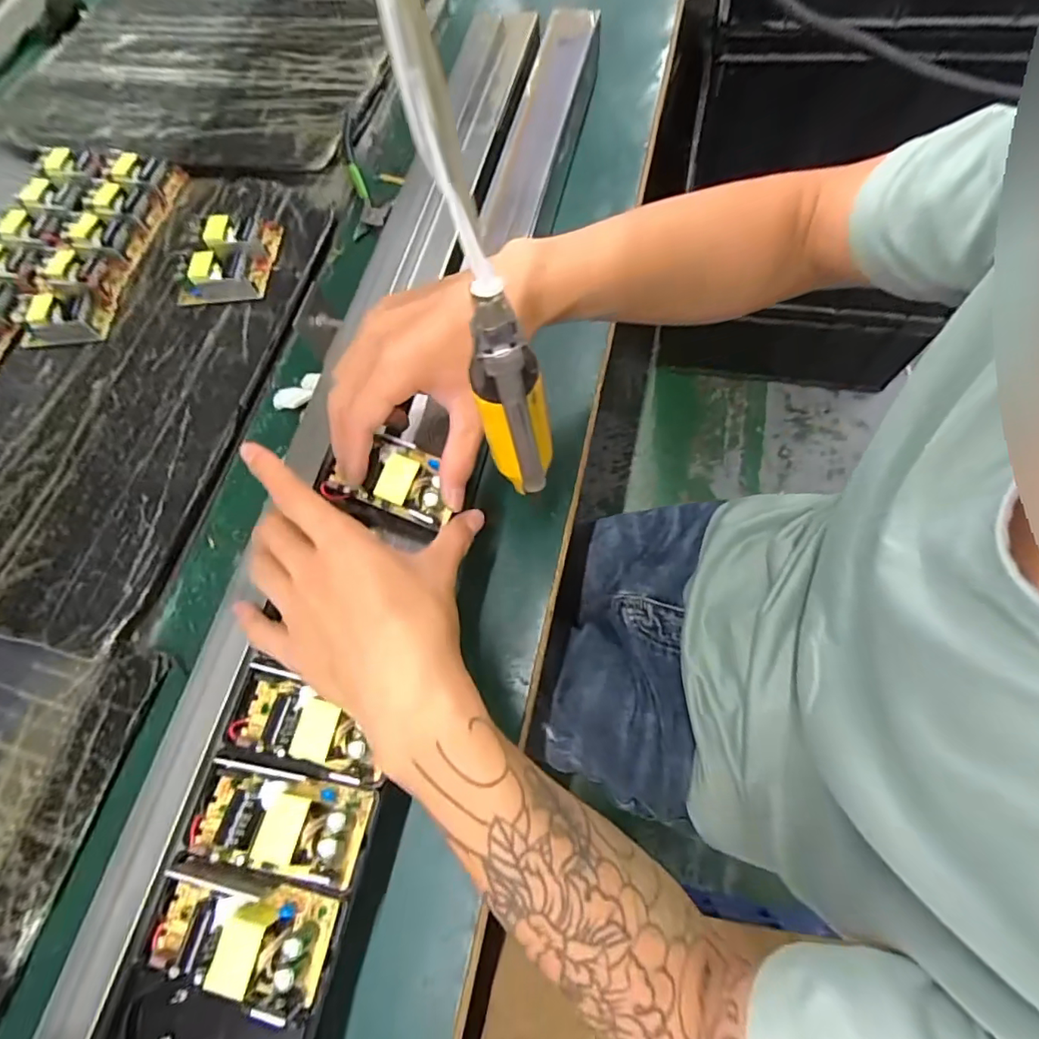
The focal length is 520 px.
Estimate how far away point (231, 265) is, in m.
0.479
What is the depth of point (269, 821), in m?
0.253
